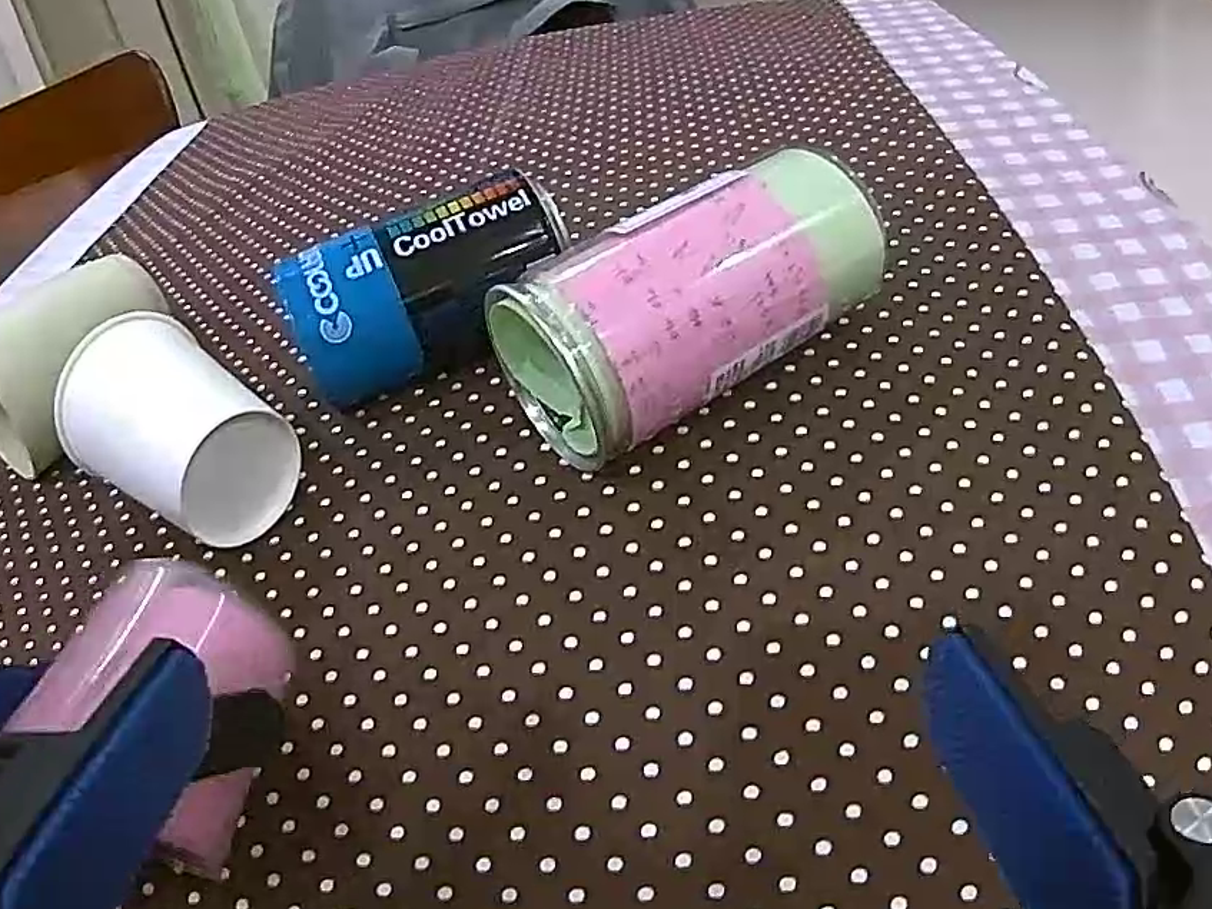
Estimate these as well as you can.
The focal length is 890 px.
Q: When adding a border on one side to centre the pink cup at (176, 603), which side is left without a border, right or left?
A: right
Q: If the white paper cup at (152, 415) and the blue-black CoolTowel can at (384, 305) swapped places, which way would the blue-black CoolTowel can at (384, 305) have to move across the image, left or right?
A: left
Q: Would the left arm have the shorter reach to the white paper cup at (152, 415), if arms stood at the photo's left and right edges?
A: yes
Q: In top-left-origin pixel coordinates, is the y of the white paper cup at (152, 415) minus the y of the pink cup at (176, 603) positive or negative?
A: negative
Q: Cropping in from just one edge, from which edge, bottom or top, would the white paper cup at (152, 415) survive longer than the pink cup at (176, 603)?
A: bottom
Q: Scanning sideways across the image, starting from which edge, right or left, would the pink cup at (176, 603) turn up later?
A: right
